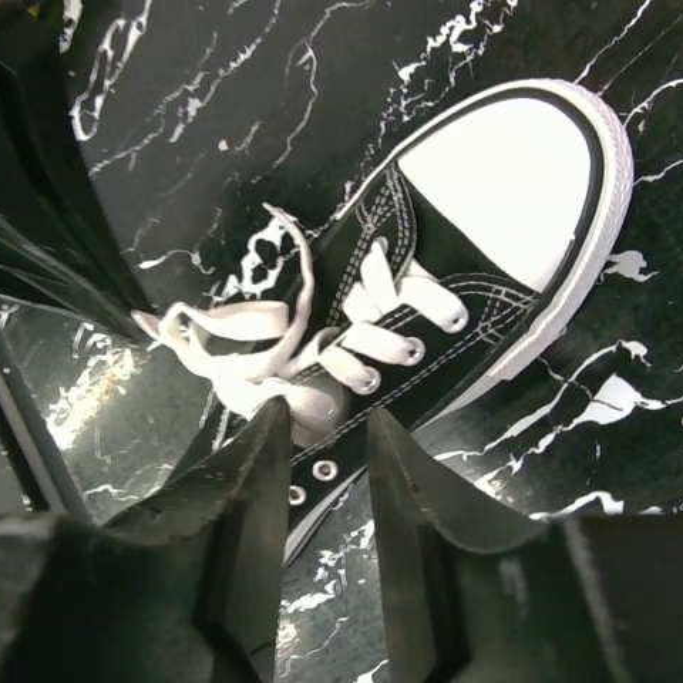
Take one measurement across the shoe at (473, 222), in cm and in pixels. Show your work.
True size ≈ 14.6 cm
Edges: (239, 414), (611, 111)
Size in pixels = √((611 − 239)² + (414 − 111)²) = 480 px
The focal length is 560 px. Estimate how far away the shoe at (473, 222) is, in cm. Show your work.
Distance = focal length × true size ÷ size in pixels = 560 × 14.6 ÷ 480 = 17.0 cm
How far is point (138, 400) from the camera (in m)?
0.30
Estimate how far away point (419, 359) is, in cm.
17.7
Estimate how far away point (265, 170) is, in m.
0.27
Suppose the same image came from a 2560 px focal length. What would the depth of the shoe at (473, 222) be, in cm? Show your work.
Distance = focal length × true size ÷ size in pixels = 2560 × 14.6 ÷ 480 = 77.9 cm
